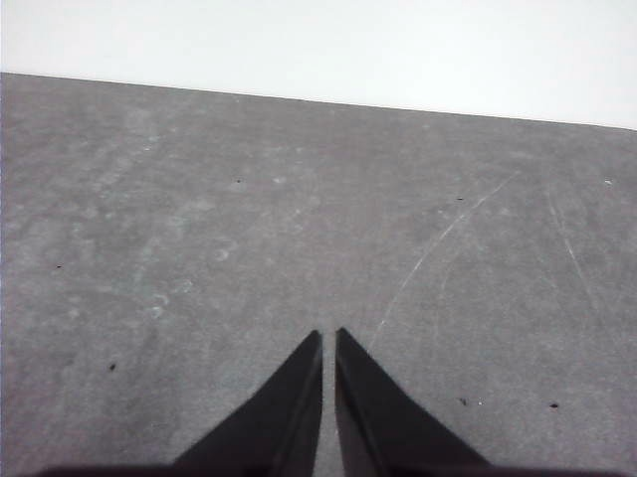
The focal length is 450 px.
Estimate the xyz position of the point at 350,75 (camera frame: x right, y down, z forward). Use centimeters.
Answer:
(3.6, -23.8, 65.8)

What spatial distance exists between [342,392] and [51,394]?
8.01 inches

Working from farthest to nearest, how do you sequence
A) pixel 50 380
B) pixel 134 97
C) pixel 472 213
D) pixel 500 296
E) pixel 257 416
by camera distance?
pixel 134 97, pixel 472 213, pixel 500 296, pixel 50 380, pixel 257 416

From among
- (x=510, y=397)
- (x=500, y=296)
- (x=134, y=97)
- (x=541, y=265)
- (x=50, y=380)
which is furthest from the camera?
(x=134, y=97)

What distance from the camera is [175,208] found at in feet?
1.295

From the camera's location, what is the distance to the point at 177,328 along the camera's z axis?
28.0cm

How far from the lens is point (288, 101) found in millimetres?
670

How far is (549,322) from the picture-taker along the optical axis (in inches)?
12.46

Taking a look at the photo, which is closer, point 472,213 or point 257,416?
point 257,416

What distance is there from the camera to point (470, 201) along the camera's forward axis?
458 millimetres

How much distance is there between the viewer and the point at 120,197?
0.402m

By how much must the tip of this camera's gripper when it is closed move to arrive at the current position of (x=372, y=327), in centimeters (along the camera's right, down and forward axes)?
(2.9, 3.0, 17.3)

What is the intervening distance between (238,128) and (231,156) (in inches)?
3.34

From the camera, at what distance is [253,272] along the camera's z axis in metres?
0.332

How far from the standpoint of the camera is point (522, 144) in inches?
24.02

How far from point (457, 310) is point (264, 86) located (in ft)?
1.584

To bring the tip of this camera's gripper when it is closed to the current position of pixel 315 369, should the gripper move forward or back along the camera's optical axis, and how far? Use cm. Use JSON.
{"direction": "back", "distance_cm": 2.5}

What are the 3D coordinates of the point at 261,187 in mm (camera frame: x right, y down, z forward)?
(-65, -49, 443)

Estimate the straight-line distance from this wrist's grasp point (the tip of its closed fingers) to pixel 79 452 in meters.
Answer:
0.162

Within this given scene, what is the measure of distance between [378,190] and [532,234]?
5.94 inches

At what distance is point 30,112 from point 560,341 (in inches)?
24.09

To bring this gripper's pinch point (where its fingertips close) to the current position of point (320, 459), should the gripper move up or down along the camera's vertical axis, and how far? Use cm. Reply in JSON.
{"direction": "down", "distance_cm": 7.8}

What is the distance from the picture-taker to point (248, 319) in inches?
11.47

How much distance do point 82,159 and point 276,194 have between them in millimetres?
202

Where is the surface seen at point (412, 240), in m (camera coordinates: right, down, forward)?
(0.074, 0.003, 0.387)

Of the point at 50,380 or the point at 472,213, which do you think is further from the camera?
the point at 472,213

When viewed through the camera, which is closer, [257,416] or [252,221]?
[257,416]
